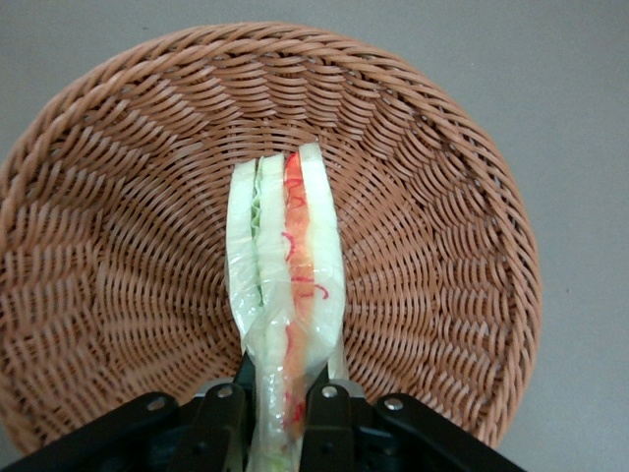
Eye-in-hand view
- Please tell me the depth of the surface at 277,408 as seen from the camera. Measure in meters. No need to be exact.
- 0.13 m.
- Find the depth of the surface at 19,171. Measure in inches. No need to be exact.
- 7 in.
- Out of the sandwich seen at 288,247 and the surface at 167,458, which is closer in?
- The surface at 167,458.
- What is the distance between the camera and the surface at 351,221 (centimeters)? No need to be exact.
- 23 cm.
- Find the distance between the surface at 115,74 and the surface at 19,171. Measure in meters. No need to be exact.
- 0.07 m.
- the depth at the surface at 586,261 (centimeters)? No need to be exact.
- 26 cm.
